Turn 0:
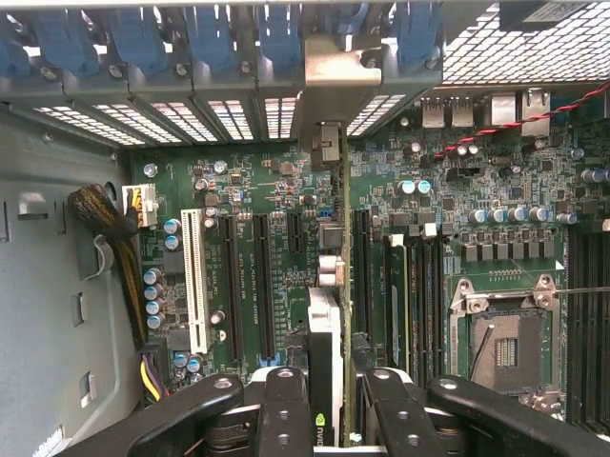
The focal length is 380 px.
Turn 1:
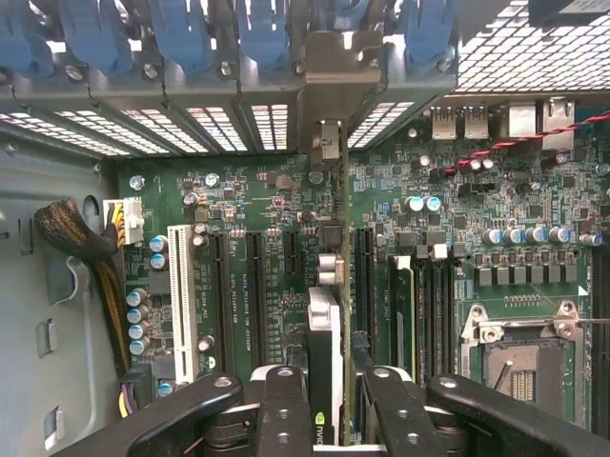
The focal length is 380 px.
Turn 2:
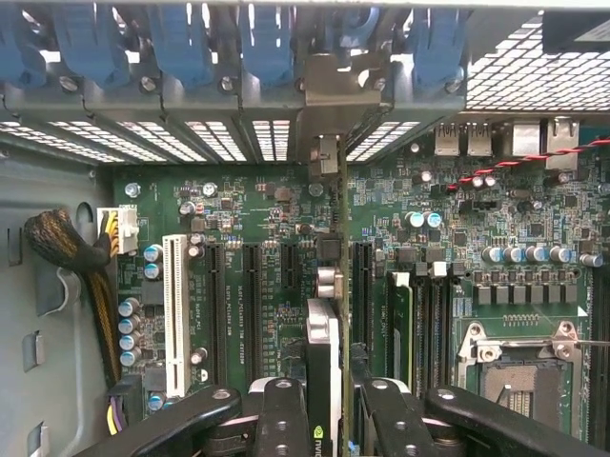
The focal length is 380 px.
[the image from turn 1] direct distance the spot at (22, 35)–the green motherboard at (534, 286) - 257 millimetres.
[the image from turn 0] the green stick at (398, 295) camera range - 230 millimetres.
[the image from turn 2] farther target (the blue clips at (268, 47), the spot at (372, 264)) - The spot at (372, 264).
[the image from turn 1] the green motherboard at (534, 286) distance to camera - 222 millimetres.
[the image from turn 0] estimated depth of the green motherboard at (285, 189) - 232 millimetres.
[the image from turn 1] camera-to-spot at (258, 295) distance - 215 millimetres.
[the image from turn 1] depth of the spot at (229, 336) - 215 millimetres.
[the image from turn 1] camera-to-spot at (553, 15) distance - 85 millimetres.
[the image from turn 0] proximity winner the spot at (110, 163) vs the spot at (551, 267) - The spot at (110, 163).
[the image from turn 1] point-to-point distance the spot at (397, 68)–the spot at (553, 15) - 37 millimetres.
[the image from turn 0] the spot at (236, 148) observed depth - 228 millimetres.
